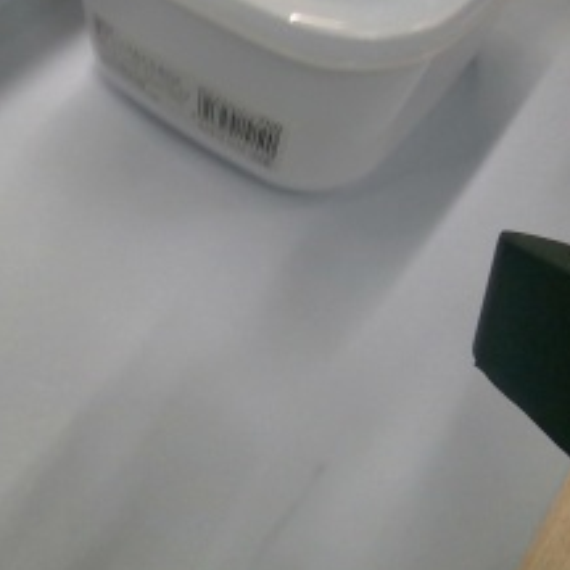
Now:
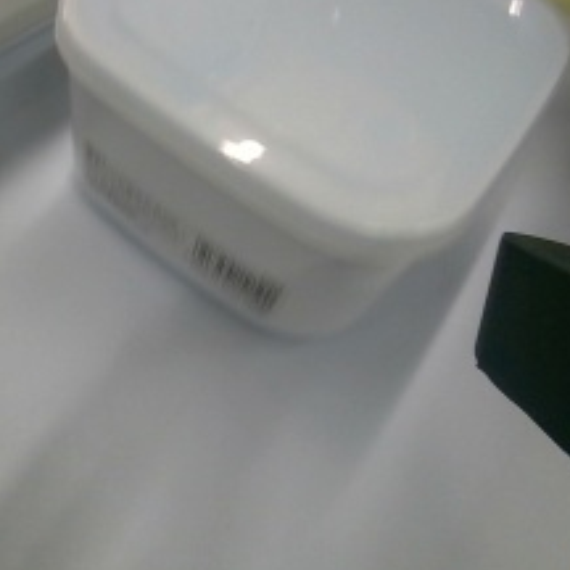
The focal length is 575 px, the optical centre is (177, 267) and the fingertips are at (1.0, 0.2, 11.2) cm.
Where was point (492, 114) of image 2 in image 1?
out of view
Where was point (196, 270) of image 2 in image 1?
[203, 129]
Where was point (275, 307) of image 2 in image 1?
[279, 152]
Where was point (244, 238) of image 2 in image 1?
[239, 80]
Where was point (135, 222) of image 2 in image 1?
[145, 91]
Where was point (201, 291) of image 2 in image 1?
[211, 152]
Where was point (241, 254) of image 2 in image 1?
[241, 99]
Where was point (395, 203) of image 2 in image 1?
[385, 11]
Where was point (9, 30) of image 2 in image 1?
out of view
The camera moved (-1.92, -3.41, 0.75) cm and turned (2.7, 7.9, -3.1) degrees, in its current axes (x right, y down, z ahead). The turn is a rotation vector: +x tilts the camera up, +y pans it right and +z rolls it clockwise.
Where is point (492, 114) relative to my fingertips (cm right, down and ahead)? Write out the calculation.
Same point in image 1: out of view, so can't triangulate
Depth ≈ 14.0 cm
Right of the camera = (x - centre x) × depth / focal length = (492 - 177) × 14.0 / 575 = 7.7 cm
Down from the camera = (y - centre y) × depth / focal length = (114 - 267) × 14.0 / 575 = -3.7 cm
From the fingertips = (right, down, depth) - fingertips = (7.7, -3.7, 14.0) - (1.0, 0.2, 11.2) = (6.7, -3.9, 2.8) cm
Between the fingers? no
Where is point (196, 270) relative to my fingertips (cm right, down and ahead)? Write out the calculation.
Same point in image 1: (203, 129)
Lens distortion: small
Corrected for the turn = (203, 129) rotated by (-2.7, -7.9, 3.1) degrees = (130, 157)
Shift in y = 157 - 270 = -113 px
Pixels from centre = 157 - 267 = -110 px
Depth = (focal length × move down - pixels from centre × move ahead) / shift = (575 × (-3.41) - (-110) × 0.75) / (-113) = (-1960.75 - (-82.5)) / (-113) = -1878.25 / (-113) = 16.6 cm
Right of the camera = (x - centre x) × depth / focal length = (196 - 177) × 16.6 / 575 = 0.5 cm
Down from the camera = (y - centre y) × depth / focal length = (270 - 267) × 16.6 / 575 = 0.1 cm
From the fingertips = (right, down, depth) - fingertips = (0.5, 0.1, 16.6) - (1.0, 0.2, 11.2) = (-0.5, -0.1, 5.4) cm
Between the fingers? no
